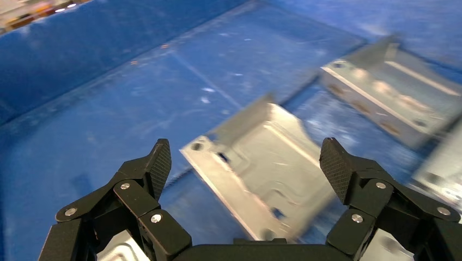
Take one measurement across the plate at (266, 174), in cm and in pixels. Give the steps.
Actual size ≈ 11.5 cm
Edges: (227, 120), (309, 223)
Size in the image = √((309 − 227)² + (223 − 120)²) = 132 px
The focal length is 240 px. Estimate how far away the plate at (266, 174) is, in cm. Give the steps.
Distance = focal length × actual size / size in the image = 240 × 11.5 / 132 = 20.9 cm
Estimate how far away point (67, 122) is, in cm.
28.1
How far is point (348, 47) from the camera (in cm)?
30.2
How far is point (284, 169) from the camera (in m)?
0.21
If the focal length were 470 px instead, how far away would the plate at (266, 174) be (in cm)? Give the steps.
Distance = focal length × actual size / size in the image = 470 × 11.5 / 132 = 40.9 cm
